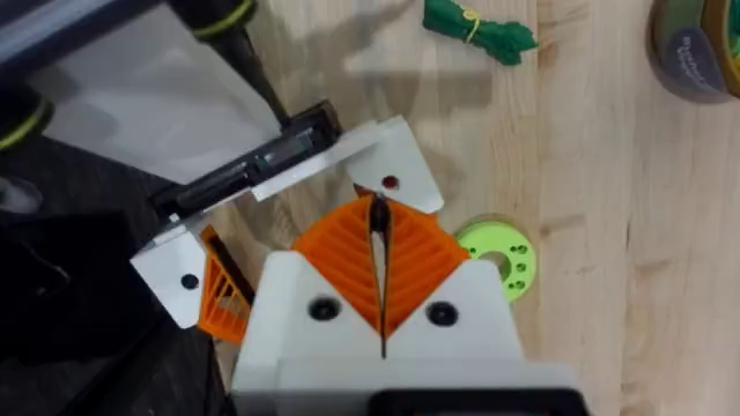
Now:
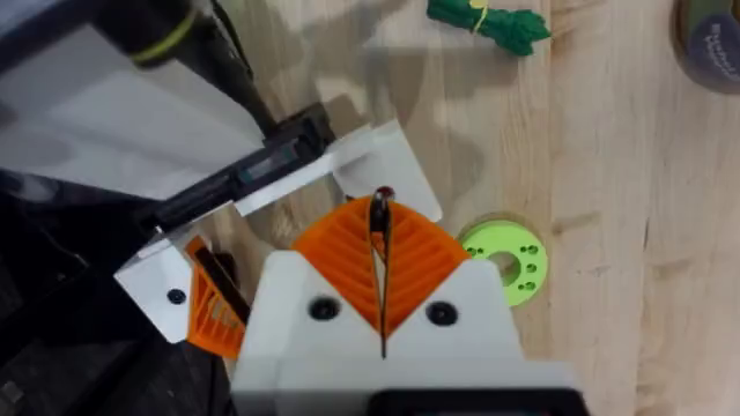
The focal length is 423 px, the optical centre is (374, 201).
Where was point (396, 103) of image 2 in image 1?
[393, 107]
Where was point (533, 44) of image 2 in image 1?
[521, 54]
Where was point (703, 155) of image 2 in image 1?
[678, 160]
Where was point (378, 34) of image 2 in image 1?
[377, 43]
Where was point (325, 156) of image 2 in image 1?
[336, 146]
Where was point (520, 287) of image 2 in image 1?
[511, 286]
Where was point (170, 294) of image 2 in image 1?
[184, 279]
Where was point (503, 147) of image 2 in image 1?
[494, 151]
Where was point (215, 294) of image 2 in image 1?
[227, 280]
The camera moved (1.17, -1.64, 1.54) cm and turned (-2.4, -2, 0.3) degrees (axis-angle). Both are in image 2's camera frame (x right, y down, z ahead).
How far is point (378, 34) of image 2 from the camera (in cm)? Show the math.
Same point in image 1: (377, 43)
Lens distortion: small
Without the rotation = (377, 43) rotated by (2.4, 2, -0.3) degrees = (391, 22)
Parallax in x = 391 - 378 = 13 px
Pixels from centre = 391 - 374 = 17 px
Depth = (focal length * move right - pixels from centre * move ahead) / parallax = (423 * 1.17 - 17 * 1.54) / 13 = (494.91 - 26.18) / 13 = 468.73 / 13 = 36.1 cm
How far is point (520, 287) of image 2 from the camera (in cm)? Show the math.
Same point in image 1: (511, 286)
Lens distortion: small
Without the rotation = (511, 286) rotated by (2.4, 2, -0.3) degrees = (527, 268)
Parallax in y = 268 - 287 = -19 px
Pixels from centre = 268 - 201 = 67 px
Depth = (focal length * move down - pixels from centre * move ahead) / parallax = (423 * (-1.64) - 67 * 1.54) / (-19) = (-693.72 - 103.18) / (-19) = -796.9 / (-19) = 41.9 cm
